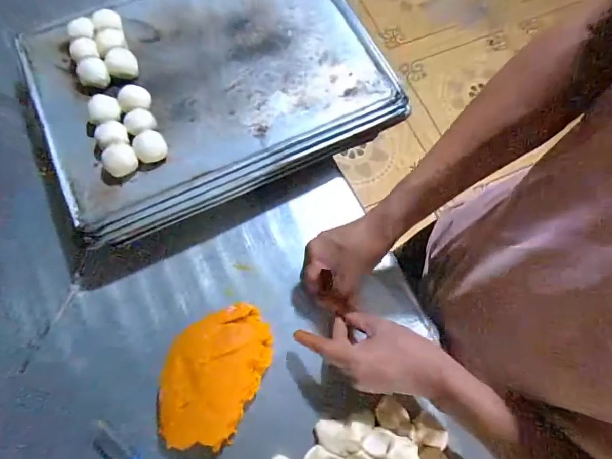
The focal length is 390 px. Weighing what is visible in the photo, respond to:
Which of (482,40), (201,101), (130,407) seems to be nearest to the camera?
(130,407)

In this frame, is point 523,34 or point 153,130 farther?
point 523,34

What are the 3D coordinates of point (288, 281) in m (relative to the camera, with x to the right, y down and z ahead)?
(-0.024, 0.071, 0.531)

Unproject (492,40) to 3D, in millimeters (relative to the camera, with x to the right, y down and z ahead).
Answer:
(776, -788, 1634)

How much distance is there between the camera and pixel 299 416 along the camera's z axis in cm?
48.9

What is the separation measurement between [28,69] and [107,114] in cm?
14.3

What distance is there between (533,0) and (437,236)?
5.100ft

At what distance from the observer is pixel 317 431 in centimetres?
47.5

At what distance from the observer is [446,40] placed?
63.84 inches

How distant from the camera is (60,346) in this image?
0.498 meters

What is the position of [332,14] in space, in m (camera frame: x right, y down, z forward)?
(0.039, -0.313, 0.573)

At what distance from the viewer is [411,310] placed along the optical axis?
1.722 ft

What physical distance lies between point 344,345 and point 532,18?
1.779 metres

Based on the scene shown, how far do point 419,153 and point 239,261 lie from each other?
1108mm

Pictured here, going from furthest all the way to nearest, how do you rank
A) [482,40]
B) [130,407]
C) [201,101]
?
[482,40], [201,101], [130,407]

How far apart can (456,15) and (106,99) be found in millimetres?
1605

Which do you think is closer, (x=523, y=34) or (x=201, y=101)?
(x=201, y=101)

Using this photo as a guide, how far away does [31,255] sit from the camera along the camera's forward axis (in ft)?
1.694

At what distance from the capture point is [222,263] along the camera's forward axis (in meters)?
0.540

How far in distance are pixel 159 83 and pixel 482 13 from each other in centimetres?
160.5

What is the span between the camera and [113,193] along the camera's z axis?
1.580 feet

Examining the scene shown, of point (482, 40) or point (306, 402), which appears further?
point (482, 40)

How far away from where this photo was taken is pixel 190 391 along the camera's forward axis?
1.443 ft
